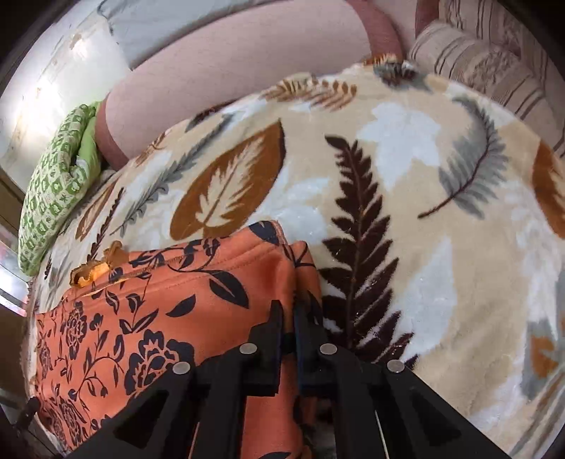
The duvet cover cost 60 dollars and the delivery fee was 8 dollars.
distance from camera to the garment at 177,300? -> 5.3 in
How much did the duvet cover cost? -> The duvet cover cost 60 dollars.
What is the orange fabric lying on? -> On the bed cover
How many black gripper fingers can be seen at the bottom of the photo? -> There are two black gripper fingers.
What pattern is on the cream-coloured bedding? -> It has a pattern of large leaves in brown, dark and grey tones.
